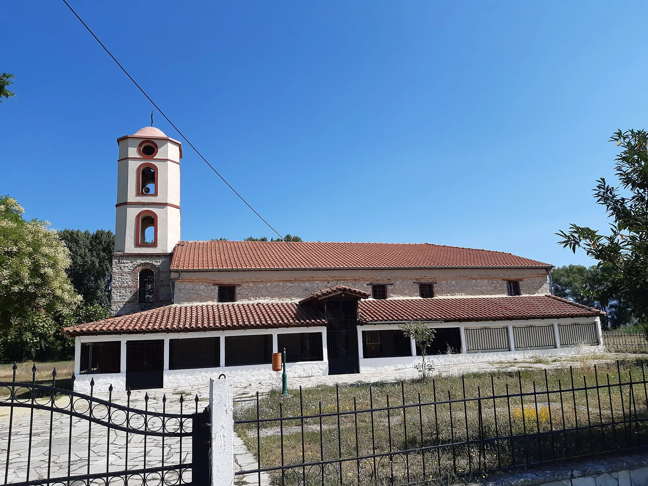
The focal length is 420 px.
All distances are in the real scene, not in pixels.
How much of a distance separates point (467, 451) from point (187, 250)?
2096 cm

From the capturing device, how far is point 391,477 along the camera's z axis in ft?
17.0

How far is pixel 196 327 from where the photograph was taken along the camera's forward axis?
17.8 m

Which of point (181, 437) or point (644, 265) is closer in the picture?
point (181, 437)

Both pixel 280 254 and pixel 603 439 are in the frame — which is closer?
pixel 603 439

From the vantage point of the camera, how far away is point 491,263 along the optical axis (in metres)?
26.4

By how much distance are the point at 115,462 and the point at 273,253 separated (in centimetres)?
1863

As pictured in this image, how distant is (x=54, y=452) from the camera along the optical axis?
8180 mm

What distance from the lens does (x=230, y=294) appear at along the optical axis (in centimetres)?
2242

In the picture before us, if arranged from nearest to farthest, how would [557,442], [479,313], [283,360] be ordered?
[557,442] < [283,360] < [479,313]

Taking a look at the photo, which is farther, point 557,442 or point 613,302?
point 613,302

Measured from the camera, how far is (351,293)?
790 inches

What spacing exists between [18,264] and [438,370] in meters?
19.5

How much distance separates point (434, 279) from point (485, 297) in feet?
11.0

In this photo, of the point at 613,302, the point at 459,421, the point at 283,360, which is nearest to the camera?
the point at 459,421

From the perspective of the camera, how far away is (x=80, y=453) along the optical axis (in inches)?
316

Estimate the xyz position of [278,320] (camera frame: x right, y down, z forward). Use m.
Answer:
(-2.05, 3.50, 19.20)

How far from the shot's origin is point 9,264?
61.9 feet

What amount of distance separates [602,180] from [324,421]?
7.78 metres

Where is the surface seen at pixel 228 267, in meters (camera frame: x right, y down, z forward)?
(-4.99, 1.27, 22.20)

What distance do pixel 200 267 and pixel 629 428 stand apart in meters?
19.1

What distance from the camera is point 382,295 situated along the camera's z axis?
24.2 m

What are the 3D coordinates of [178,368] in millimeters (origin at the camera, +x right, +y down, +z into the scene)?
(-6166, 5307, 17938)
